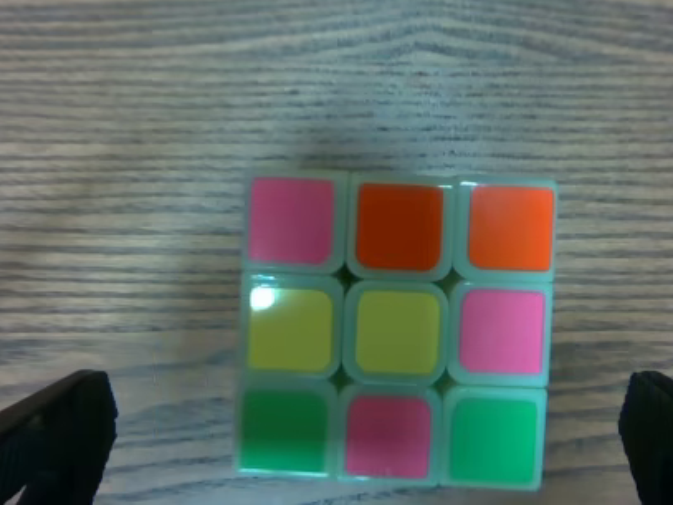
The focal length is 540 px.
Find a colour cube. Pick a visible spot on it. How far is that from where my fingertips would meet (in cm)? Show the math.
Where the fingertips would meet: at (358, 402), depth ≈ 9.5 cm
Colour cube: at (399, 307), depth ≈ 9.3 cm
Forward = object depth - fingertip depth = 9.3 - 9.5 = -0.2 cm
Right of the fingertips ≈ 0.7 cm
Down from the fingertips ≈ -1.7 cm
Total distance = √(forward² + right² + down²) = √((-0.2)² + 0.7² + (-1.7)²) = 1.8 cm
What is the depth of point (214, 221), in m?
0.150
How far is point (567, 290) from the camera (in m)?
0.151
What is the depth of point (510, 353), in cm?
9.4
